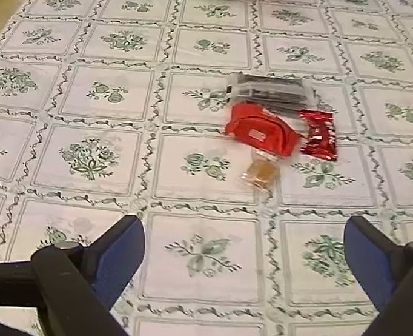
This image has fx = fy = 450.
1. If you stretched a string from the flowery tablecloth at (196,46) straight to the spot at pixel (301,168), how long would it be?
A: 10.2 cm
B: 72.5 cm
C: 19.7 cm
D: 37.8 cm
C
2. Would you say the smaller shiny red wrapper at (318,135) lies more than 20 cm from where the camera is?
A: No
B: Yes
B
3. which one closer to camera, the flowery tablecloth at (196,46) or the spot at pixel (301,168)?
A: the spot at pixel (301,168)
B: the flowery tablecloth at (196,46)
A
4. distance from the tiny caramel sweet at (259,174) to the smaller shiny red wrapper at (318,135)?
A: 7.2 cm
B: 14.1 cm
A
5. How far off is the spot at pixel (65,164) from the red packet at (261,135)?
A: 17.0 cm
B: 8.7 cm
A
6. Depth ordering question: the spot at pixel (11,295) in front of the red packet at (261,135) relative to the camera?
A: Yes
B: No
A
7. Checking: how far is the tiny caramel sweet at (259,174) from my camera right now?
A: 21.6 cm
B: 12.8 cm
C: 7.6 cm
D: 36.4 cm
D
